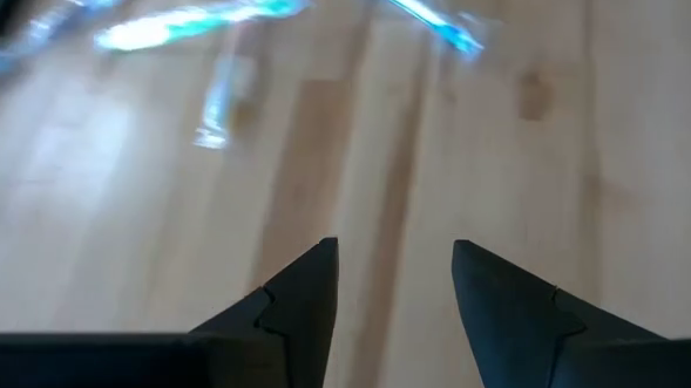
Does the point at (19, 60) appear closer to the camera than the point at (243, 117) in this picture? Reply YES or NO. NO.
How much farther from the camera is the point at (218, 31) than the point at (575, 16)? Reply in plain English. The distance from the camera to the point at (218, 31) minus the distance to the point at (575, 16) comes out to 76 millimeters.
I need to know if the point at (528, 138) is closer than 100 millimeters to the camera. Reply YES or NO. NO.
Range to the point at (331, 326)? Reply in plain English. The point at (331, 326) sits 95 millimeters from the camera.
distance camera the point at (83, 25)
Reply in plain English. The point at (83, 25) sits 353 millimeters from the camera.
If you stretched a string from the point at (218, 31) straight to the point at (243, 117), how long would it be? Reply in plain English. Measured point to point, the point at (218, 31) and the point at (243, 117) are 88 millimeters apart.
